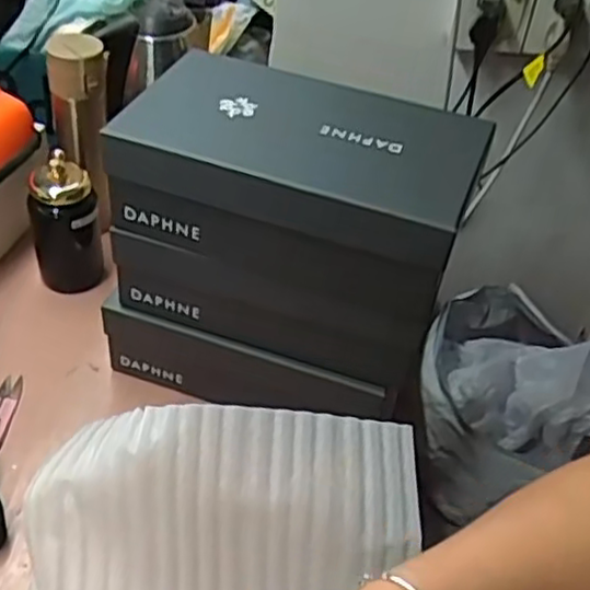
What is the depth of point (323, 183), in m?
0.625
